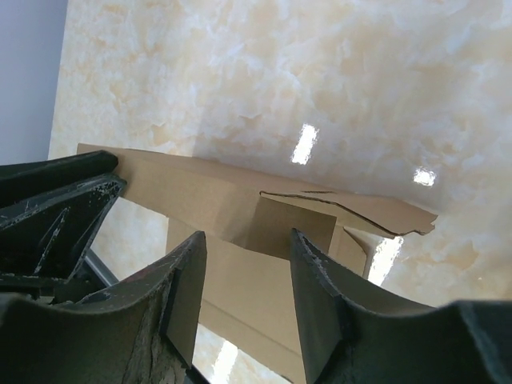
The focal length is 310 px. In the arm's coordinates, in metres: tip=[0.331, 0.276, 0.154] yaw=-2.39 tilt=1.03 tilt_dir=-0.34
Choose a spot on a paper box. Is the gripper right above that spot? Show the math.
Paper box: pixel (225, 199)
Spot straight below the gripper: (252, 236)
Error right in the image ≈ -0.019 m
Error up in the image ≈ 0.018 m
Image right, in the arm's axes = (cos(yaw), sin(yaw)) = (cos(-2.39), sin(-2.39)) = (-0.731, -0.683)
Image up, in the arm's axes = (-sin(yaw), cos(yaw)) = (0.683, -0.731)
Move = error right × image right + error up × image up = -0.019 × (-0.731, -0.683) + 0.018 × (0.683, -0.731) = (0.026, 0.000) m
Target = tip + move = (0.331, 0.276) + (0.026, 0.000) = (0.357, 0.276) m
Length of the move = √(0.026² + 0.000²) = 0.026 m
Lined up (within 0.02 m)? 0.026 ≥ 0.02, so no
